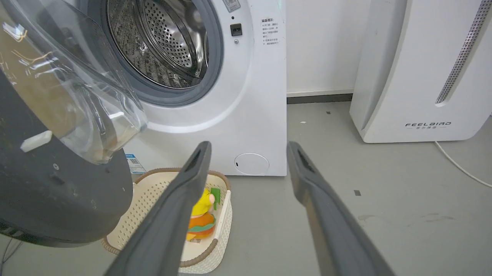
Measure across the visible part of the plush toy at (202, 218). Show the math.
Real span ~ 12.6 cm
Opposite edges: (198, 238), (209, 191)
Apparent span = sqrt((209 - 198)**2 + (238 - 191)**2) = 48 px
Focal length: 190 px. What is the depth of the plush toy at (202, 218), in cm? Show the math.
Distance = focal length * real span / apparent span = 190 * 12.6 / 48 = 49.9 cm
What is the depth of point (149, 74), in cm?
71.2
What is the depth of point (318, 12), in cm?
73.5
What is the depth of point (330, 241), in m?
0.062
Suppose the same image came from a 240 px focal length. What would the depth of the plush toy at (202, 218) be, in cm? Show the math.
Distance = focal length * real span / apparent span = 240 * 12.6 / 48 = 63.0 cm
